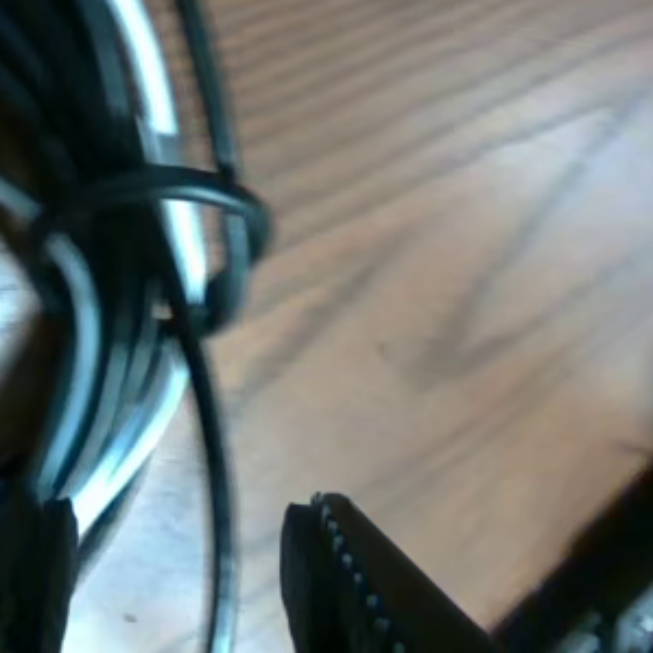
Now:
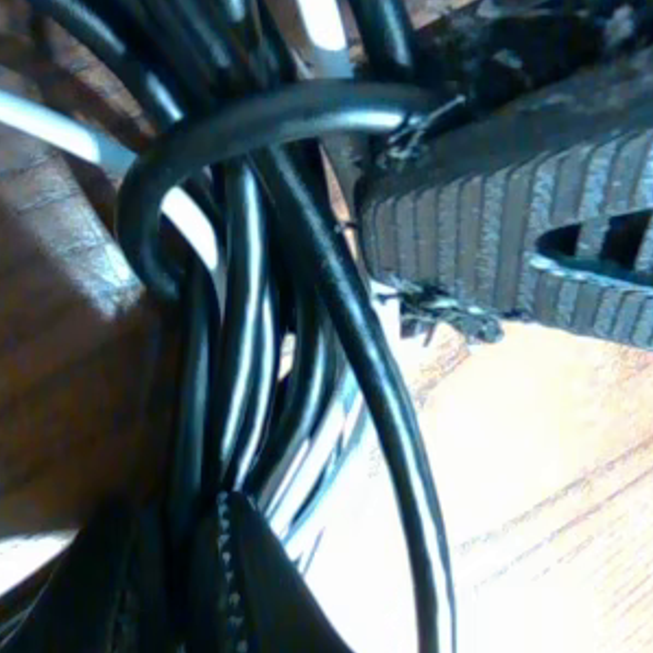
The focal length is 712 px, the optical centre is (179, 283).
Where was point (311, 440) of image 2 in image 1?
[125, 444]
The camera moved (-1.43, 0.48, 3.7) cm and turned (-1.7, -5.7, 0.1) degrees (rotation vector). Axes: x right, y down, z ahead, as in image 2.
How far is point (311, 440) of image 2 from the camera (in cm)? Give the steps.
Match in image 1: (125, 444)
Lens distortion: small
Corrected for the turn = (125, 444) rotated by (1.7, 5.7, -0.1) degrees = (196, 422)
Shift in x = 196 − 311 = -115 px
Pixels from centre = 196 − 179 = 17 px
Depth = (focal length × move right − pixels from centre × move ahead) ÷ shift = (712 × (-1.43) − 17 × 3.7) ÷ (-115) = (-1018.16 − 62.9) ÷ (-115) = -1081.06 ÷ (-115) = 9.4 cm
